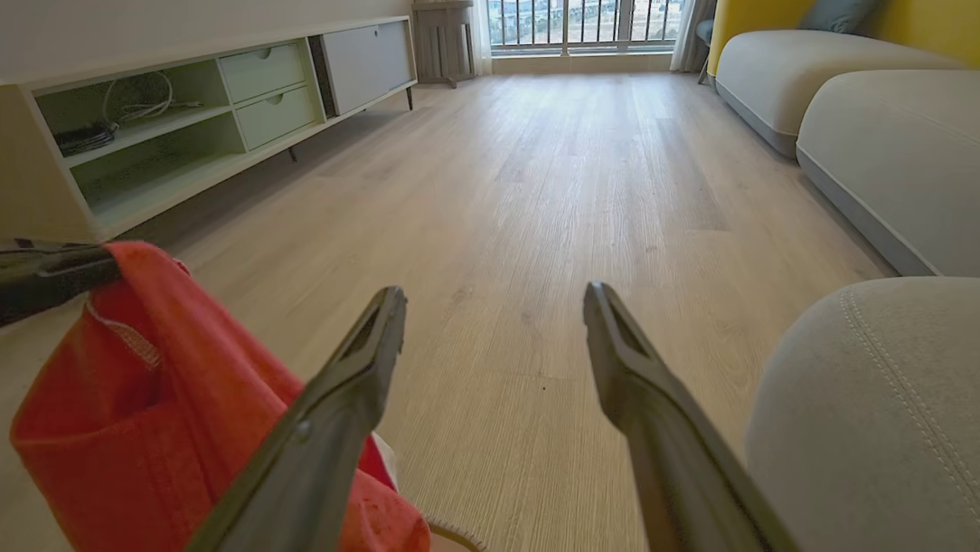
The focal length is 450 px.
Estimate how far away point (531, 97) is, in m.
2.89
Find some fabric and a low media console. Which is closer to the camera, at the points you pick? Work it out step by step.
Fabric: at (907, 442), depth ≈ 28.2 cm
Low media console: at (279, 84), depth ≈ 161.0 cm
Compare the depths: 28.2 < 161.0
Answer: fabric
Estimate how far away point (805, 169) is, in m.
1.42
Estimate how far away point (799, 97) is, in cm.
151.9
